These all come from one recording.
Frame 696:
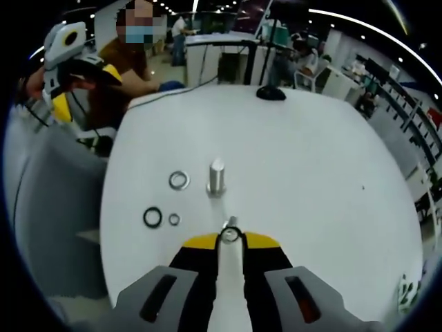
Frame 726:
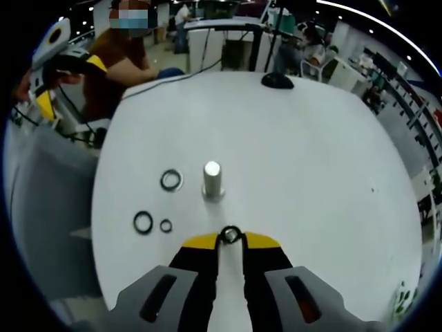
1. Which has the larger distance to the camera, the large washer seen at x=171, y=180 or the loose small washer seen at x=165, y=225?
The large washer lies farther out.
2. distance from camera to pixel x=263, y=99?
Around 33.1cm.
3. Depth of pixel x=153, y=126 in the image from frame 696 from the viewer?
Maybe 31.4cm.
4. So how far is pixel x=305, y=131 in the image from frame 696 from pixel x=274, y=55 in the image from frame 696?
Best guess: 191.4cm.
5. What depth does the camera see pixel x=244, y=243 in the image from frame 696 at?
That's 8.8cm.
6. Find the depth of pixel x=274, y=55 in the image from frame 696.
Approximately 149.7cm.
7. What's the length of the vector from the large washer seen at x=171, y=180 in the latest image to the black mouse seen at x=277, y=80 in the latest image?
Roughly 38.6cm.
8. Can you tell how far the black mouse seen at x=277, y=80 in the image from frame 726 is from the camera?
It's 35.2cm away.
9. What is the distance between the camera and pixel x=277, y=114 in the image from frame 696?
It's 38.3cm away.
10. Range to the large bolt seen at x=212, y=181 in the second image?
About 15.5cm from the camera.
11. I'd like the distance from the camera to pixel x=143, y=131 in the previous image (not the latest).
That's 30.3cm.
